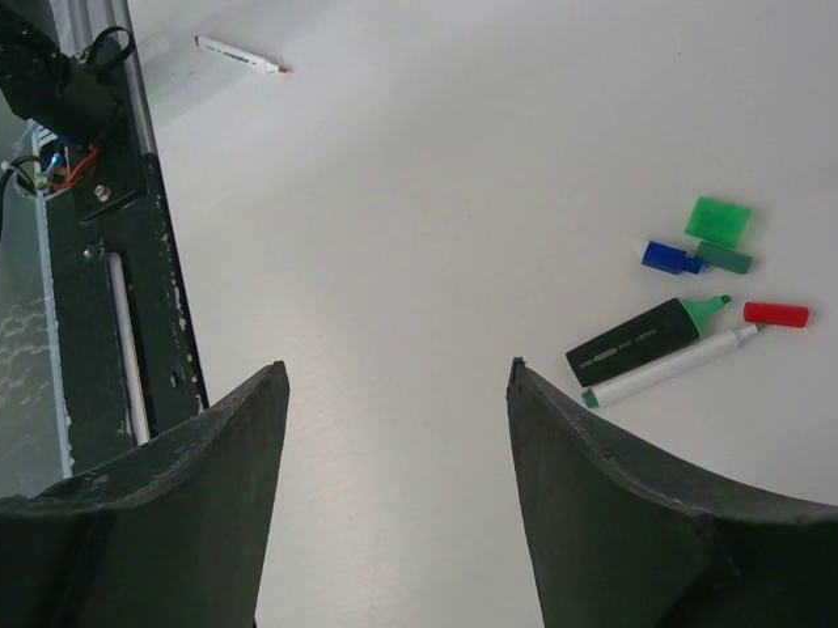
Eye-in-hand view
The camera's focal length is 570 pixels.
(1) In this photo, is the gripper on the right or the left side of the green cap @ (716, 221)?
Solution: left
(2) Does steering the gripper right carry it away from the blue cap @ (663, 258)?
Solution: no
(3) Looking at the picture, are the fingertips to the right or to the left of the red cap @ (760, 313)?
Solution: left
